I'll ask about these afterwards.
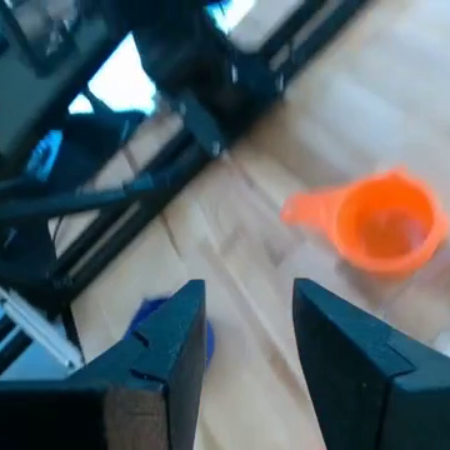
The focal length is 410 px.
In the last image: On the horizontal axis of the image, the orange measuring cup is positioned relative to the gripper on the right.
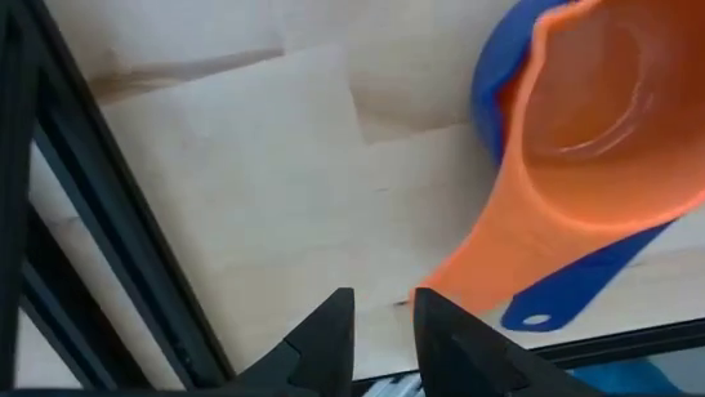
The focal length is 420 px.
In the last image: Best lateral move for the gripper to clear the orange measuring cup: left.
